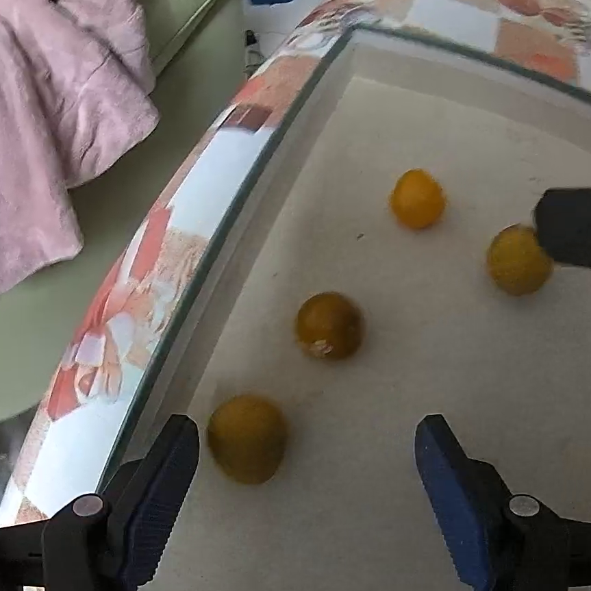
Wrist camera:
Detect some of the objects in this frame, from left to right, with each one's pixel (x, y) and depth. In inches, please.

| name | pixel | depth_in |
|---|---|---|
| brown round fruit | [247, 435] | 4.8 |
| brown round fruit | [329, 325] | 5.2 |
| orange round fruit | [417, 200] | 6.0 |
| orange round fruit | [518, 265] | 5.2 |

